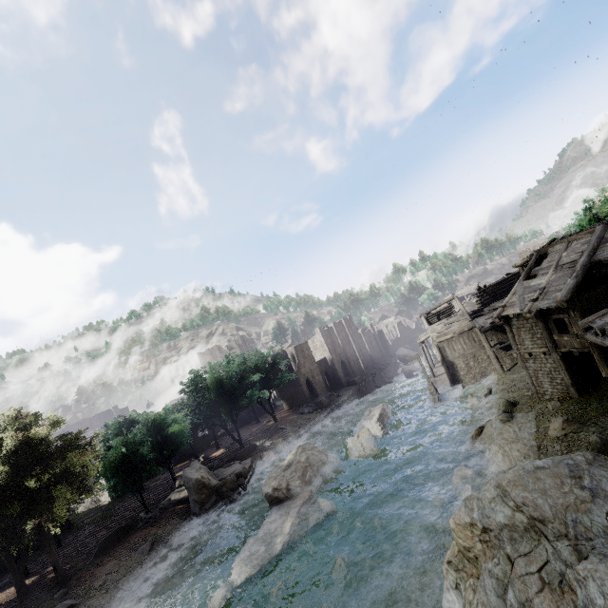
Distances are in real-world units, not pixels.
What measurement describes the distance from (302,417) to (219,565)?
90.7ft

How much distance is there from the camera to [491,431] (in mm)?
20156

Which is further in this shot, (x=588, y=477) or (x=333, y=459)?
(x=333, y=459)

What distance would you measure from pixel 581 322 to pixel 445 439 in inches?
585

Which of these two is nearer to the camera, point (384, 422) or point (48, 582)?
point (48, 582)

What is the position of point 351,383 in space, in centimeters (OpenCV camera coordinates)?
(950, 1571, 6019)

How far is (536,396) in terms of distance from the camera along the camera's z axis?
21000 millimetres

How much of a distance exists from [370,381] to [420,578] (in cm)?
4738

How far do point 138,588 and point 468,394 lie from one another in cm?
2991

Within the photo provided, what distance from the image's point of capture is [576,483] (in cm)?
959

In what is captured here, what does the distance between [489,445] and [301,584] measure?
1374cm

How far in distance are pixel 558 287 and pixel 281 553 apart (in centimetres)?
2312

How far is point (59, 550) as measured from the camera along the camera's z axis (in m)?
27.8

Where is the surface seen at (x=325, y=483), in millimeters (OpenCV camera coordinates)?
(1742, 14598, 24781)

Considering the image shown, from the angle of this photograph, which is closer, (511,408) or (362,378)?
(511,408)

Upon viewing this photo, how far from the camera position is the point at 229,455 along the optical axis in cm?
3828

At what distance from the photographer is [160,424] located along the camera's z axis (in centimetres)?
3259

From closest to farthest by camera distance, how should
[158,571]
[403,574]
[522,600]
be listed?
[522,600]
[403,574]
[158,571]

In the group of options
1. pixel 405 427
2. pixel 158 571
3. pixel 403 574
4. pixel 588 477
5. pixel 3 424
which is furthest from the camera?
pixel 405 427

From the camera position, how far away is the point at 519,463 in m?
15.9

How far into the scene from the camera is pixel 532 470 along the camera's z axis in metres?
10.6

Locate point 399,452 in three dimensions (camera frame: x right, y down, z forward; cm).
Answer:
(825, 1285, 2628)

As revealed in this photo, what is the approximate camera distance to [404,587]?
43.4ft
